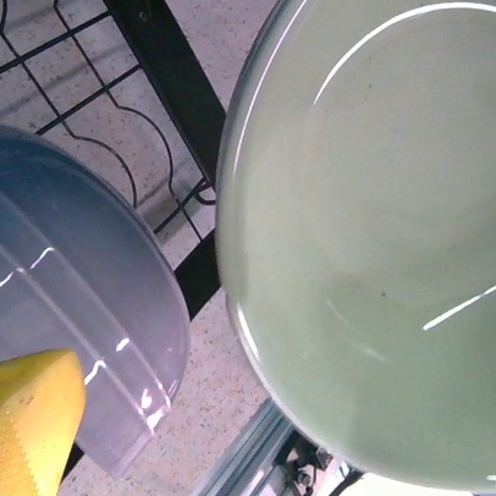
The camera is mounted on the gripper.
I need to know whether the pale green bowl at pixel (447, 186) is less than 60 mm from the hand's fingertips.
No.
